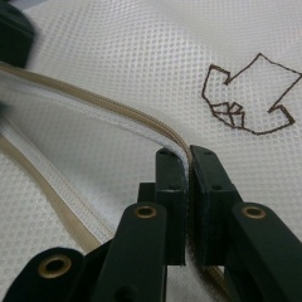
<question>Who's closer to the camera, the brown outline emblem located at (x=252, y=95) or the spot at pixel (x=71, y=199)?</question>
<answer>The spot at pixel (x=71, y=199).</answer>
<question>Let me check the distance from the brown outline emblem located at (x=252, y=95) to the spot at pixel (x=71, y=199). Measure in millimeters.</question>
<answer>Approx. 121 millimeters.</answer>
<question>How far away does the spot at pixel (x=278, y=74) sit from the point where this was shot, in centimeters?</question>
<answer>Approx. 17.3 centimeters.</answer>
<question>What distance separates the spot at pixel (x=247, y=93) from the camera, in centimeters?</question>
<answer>Approx. 16.6 centimeters.</answer>
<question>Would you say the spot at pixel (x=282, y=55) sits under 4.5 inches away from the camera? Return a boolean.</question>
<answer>False</answer>
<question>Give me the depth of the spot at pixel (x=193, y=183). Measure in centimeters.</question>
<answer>Approx. 9.1 centimeters.</answer>
